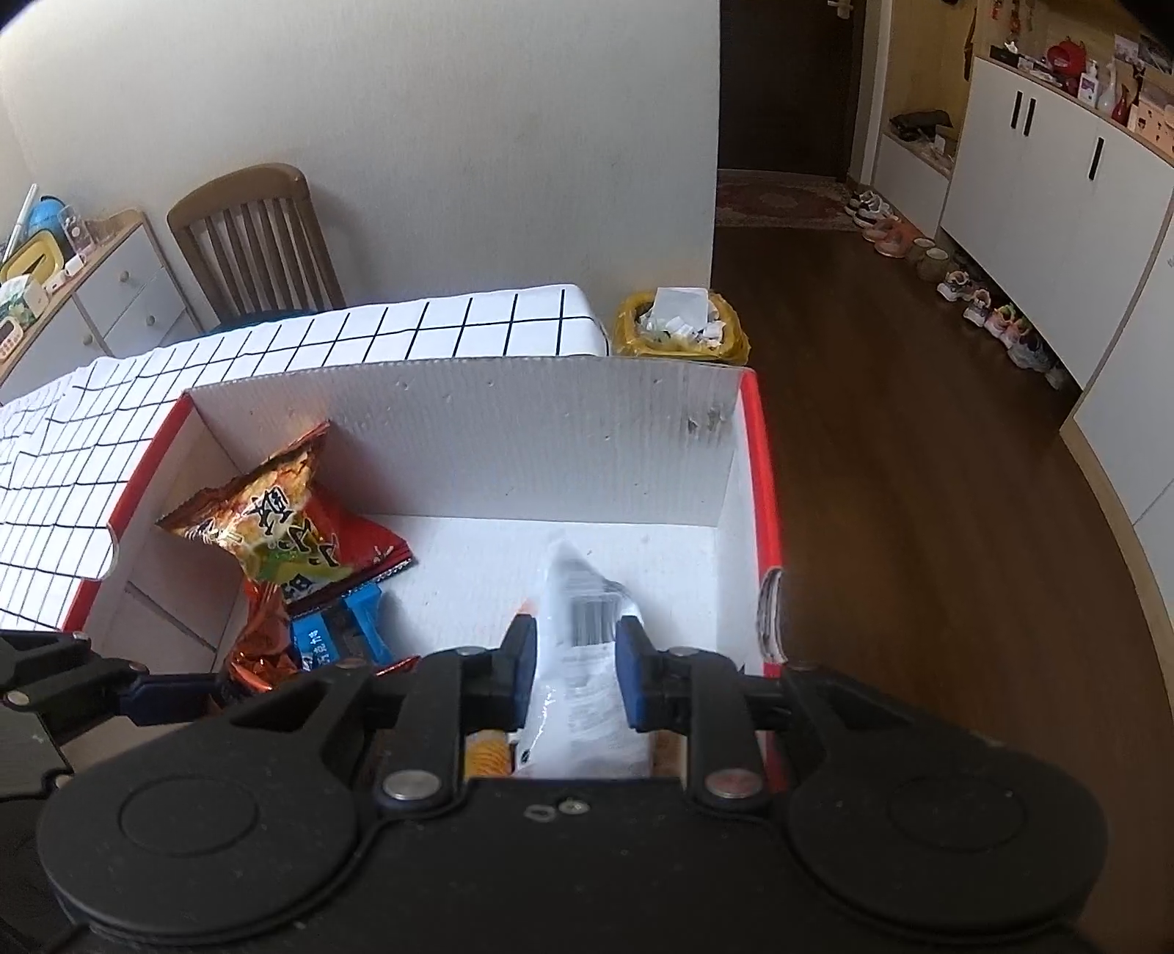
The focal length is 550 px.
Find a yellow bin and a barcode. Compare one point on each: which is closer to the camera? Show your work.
Yellow bin: at (735, 346), depth ~ 97.1 cm
Barcode: at (593, 614), depth ~ 18.3 cm
Compare the depths: 18.3 < 97.1
Answer: barcode
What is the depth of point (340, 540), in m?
0.23
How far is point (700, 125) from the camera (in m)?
0.77
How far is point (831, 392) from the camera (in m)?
1.26
